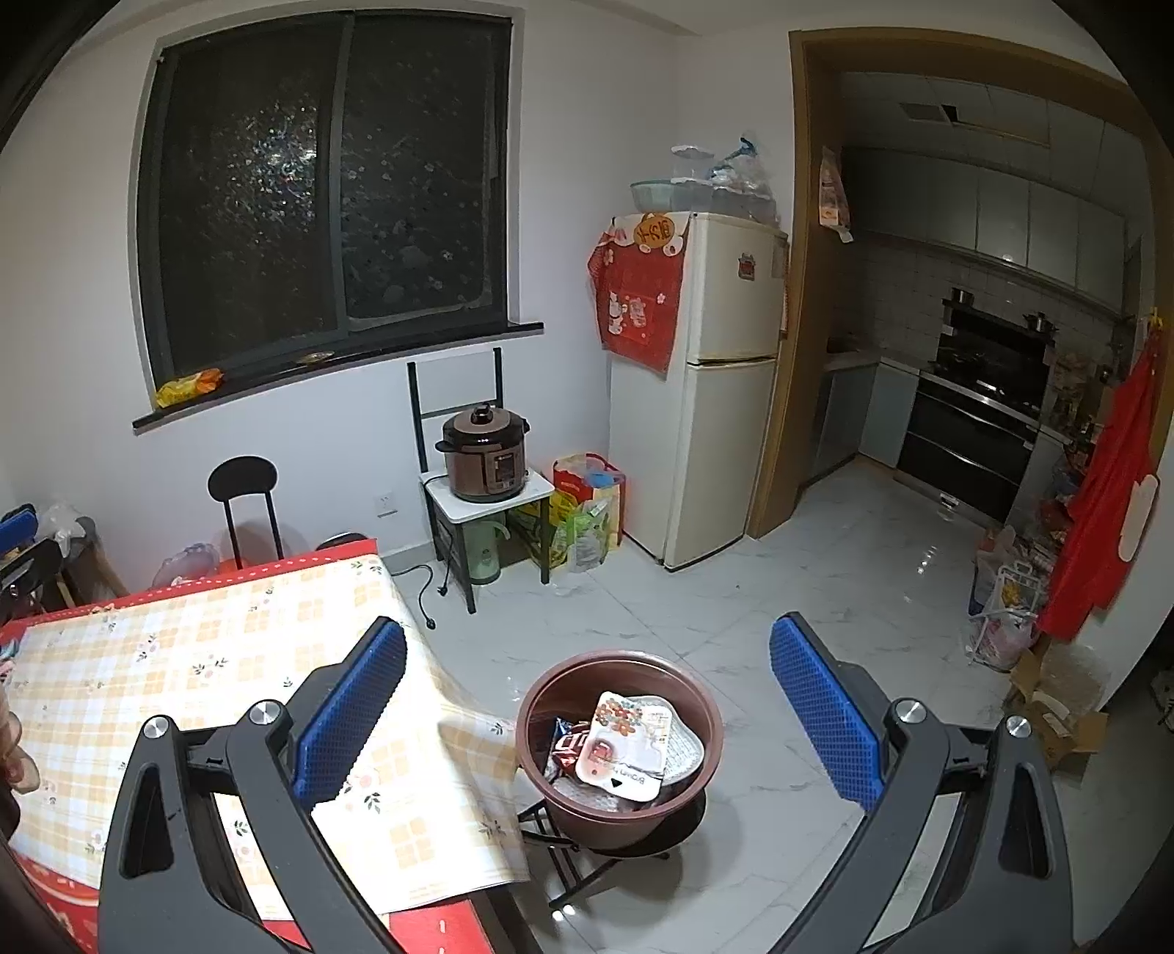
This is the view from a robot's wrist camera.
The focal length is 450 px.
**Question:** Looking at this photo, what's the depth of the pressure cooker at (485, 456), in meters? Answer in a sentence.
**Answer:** The estimated depth of the pressure cooker at (485, 456) from the camera is 1.361 meters.

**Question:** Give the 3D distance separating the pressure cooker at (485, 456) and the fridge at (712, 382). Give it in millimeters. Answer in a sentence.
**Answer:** The direct distance between the pressure cooker at (485, 456) and the fridge at (712, 382) works out to 787 millimeters.

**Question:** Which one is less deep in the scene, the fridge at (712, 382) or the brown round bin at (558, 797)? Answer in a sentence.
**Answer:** Of the two, the fridge at (712, 382) and the brown round bin at (558, 797), the one nearest the camera is the brown round bin.

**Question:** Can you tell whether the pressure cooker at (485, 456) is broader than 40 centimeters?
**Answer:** no

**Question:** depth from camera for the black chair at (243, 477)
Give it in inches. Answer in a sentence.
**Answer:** Relative to the camera, the black chair at (243, 477) sits at a depth of 39.9 inches.

